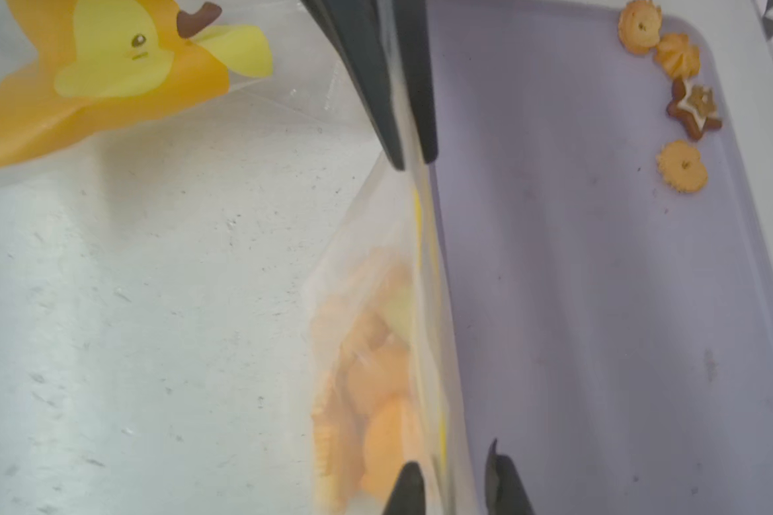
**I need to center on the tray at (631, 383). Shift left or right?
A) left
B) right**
B) right

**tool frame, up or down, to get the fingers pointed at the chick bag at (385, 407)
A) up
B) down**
B) down

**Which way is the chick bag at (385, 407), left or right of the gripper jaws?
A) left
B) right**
A) left

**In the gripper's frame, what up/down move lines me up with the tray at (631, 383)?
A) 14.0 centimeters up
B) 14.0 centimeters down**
B) 14.0 centimeters down

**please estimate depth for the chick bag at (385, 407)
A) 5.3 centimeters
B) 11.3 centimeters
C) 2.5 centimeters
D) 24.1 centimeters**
D) 24.1 centimeters

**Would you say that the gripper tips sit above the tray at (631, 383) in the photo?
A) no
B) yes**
A) no

